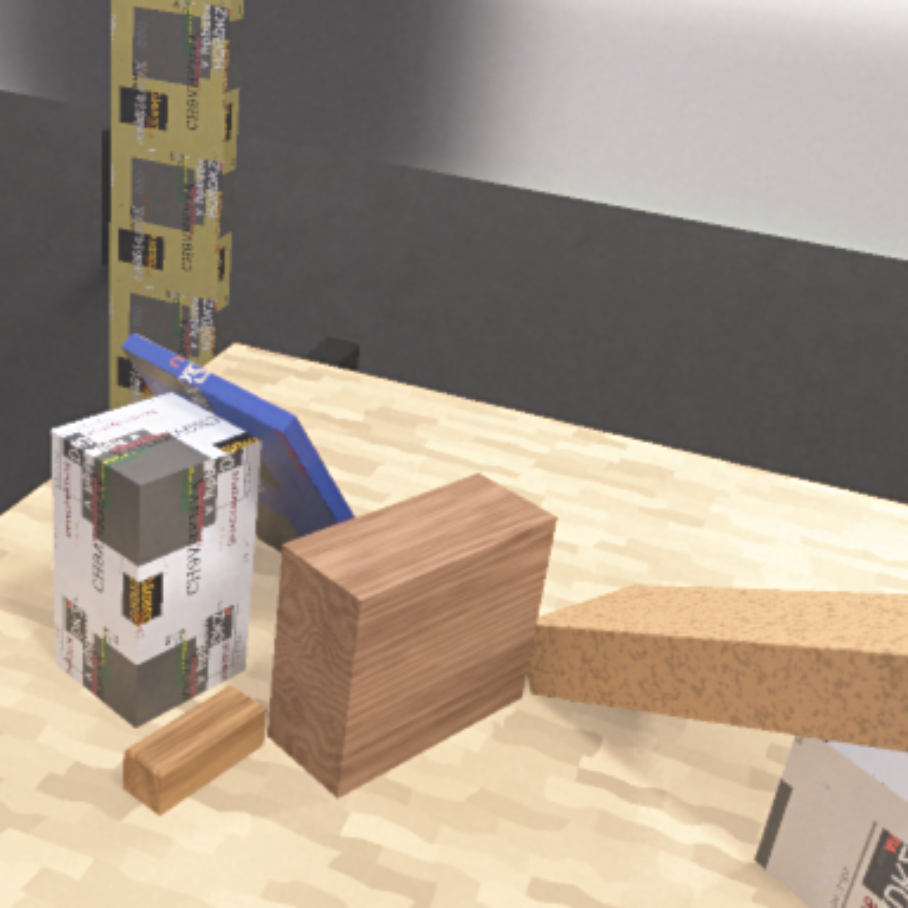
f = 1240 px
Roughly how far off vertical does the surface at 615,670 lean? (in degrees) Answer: Roughly 0°
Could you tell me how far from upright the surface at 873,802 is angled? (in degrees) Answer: Roughly 0°
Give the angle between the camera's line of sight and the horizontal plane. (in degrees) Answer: Roughly 27°
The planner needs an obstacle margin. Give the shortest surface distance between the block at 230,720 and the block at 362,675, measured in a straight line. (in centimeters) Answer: Roughly 0.5 cm
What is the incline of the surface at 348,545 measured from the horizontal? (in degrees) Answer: Roughly 0°
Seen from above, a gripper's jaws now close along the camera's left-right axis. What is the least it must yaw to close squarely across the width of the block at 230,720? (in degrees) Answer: Roughly 31°
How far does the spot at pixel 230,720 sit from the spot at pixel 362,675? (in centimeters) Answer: Roughly 6.3 cm
